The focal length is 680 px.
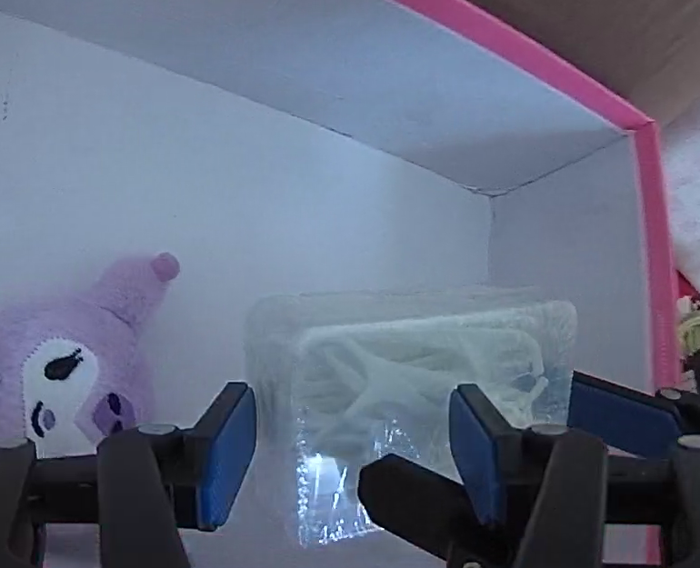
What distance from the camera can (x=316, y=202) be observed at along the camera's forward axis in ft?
0.988

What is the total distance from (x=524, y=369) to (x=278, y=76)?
169 millimetres

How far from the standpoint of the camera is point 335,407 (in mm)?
152

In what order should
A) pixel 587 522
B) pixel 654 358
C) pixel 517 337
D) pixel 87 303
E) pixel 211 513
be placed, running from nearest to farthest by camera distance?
1. pixel 587 522
2. pixel 211 513
3. pixel 517 337
4. pixel 87 303
5. pixel 654 358

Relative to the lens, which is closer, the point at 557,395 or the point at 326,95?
the point at 557,395

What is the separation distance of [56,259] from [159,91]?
8.6 cm

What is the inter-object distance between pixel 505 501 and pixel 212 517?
0.048 metres

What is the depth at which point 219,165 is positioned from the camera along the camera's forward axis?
0.279 meters

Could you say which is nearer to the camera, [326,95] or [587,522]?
[587,522]

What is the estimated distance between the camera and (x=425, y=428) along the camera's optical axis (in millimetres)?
161

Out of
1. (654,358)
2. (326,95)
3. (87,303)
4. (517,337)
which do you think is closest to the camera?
(517,337)

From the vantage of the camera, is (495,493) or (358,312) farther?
(358,312)

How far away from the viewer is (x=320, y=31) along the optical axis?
0.800 feet

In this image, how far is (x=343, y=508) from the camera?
0.152 meters

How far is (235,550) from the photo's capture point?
238 millimetres

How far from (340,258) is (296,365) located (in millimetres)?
155

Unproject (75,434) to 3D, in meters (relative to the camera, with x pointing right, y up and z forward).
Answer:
(-0.082, -0.046, 0.188)

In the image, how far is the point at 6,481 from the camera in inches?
3.15

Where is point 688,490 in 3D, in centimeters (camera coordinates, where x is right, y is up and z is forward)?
(4.5, -2.8, 8.0)

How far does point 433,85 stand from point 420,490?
0.184 metres

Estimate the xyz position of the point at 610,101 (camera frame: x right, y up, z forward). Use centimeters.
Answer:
(11.0, 7.6, 26.3)

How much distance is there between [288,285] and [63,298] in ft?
0.334

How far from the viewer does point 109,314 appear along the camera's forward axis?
0.695 feet
